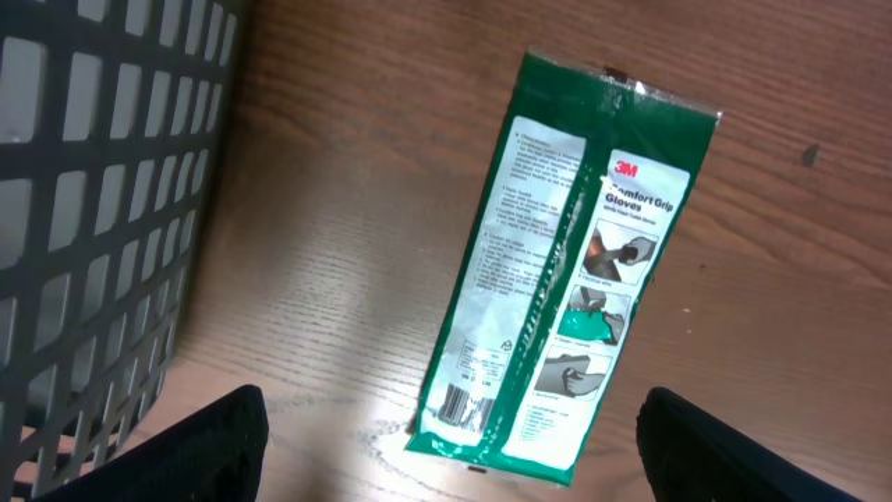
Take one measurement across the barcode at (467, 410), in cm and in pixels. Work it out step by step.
Real size ≈ 3.5 cm
Endpoints: (444, 402), (488, 418)
Apparent size = √((488 − 444)² + (418 − 402)²) = 47 px
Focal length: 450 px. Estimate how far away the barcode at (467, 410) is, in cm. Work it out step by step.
Depth = focal length × real size ÷ apparent size = 450 × 3.5 ÷ 47 = 33.5 cm
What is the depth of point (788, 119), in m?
0.313
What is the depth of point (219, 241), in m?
0.317
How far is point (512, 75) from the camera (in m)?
0.298
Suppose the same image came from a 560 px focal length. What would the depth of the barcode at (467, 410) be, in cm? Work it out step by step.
Depth = focal length × real size ÷ apparent size = 560 × 3.5 ÷ 47 = 41.7 cm
